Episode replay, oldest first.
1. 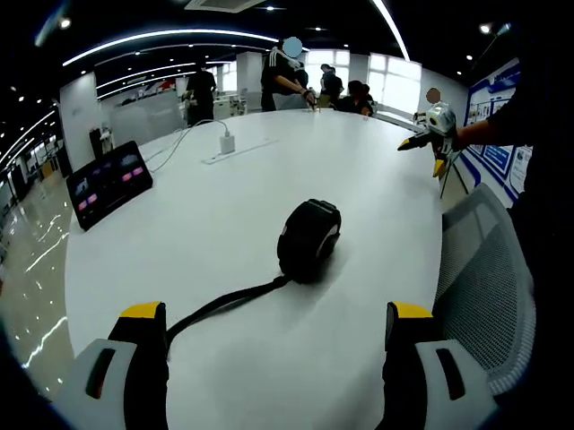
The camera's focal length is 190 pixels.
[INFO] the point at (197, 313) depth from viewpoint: 6.8 inches
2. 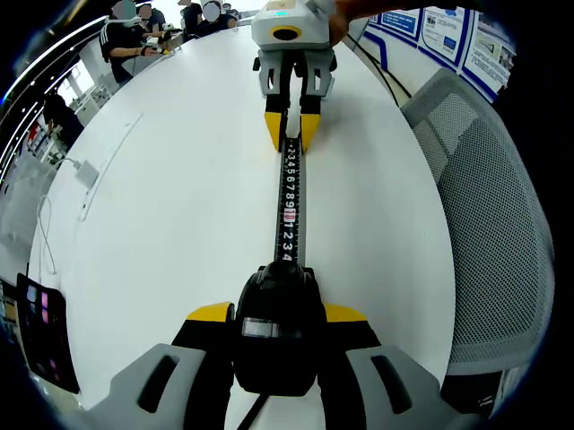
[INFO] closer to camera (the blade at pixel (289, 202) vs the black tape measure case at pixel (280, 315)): the black tape measure case
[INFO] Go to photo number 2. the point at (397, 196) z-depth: 7.7 inches
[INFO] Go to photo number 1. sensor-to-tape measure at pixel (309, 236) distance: 7.2 inches
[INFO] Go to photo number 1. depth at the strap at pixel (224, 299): 7.2 inches
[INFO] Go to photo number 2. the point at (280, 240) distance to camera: 7.0 inches
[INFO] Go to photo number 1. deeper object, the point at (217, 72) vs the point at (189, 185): the point at (217, 72)
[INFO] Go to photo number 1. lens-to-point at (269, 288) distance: 8.3 inches
